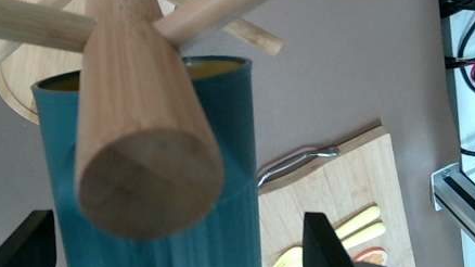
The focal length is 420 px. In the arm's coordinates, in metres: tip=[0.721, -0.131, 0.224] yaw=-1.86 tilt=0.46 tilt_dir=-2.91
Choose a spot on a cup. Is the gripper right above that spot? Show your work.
Cup: at (180, 248)
Spot straight below the gripper: (127, 32)
Gap right in the image: about -0.006 m, ignoring height (the point only appears right of the landing spot because of the viewpoint)
Gap up in the image: about 0.040 m, ignoring height (the point only appears below the landing spot because of the viewpoint)
Image right, in the arm's axes = (cos(yaw), sin(yaw)) = (cos(-1.86), sin(-1.86)) = (-0.285, -0.958)
Image up, in the arm's axes = (-sin(yaw), cos(yaw)) = (0.958, -0.285)
Move = gap right * image right + gap up * image up = -0.006 * (-0.285, -0.958) + 0.040 * (0.958, -0.285) = (0.040, -0.006) m
Goal = tip + move = (0.721, -0.131) + (0.040, -0.006) = (0.761, -0.137) m
Distance to move = sqrt(0.040^2 + (-0.006)^2) = 0.040 m
Lined up (within 0.02 m)? 0.040 >= 0.02, so no
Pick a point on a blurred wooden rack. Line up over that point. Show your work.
Blurred wooden rack: at (140, 138)
Spot straight below the gripper: (127, 32)
Gap right in the image: about -0.013 m, ignoring height (the point only appears right of the landing spot because of the viewpoint)
Gap up in the image: about 0.094 m, ignoring height (the point only appears below the landing spot because of the viewpoint)
Image right, in the arm's axes = (cos(yaw), sin(yaw)) = (cos(-1.86), sin(-1.86)) = (-0.285, -0.958)
Image up, in the arm's axes = (-sin(yaw), cos(yaw)) = (0.958, -0.285)
Move = gap right * image right + gap up * image up = -0.013 * (-0.285, -0.958) + 0.094 * (0.958, -0.285) = (0.094, -0.014) m
Goal = tip + move = (0.721, -0.131) + (0.094, -0.014) = (0.815, -0.145) m
Distance to move = sqrt(0.094^2 + (-0.014)^2) = 0.095 m
Lined up before moving (within 0.02 m)? 0.095 >= 0.02, so no
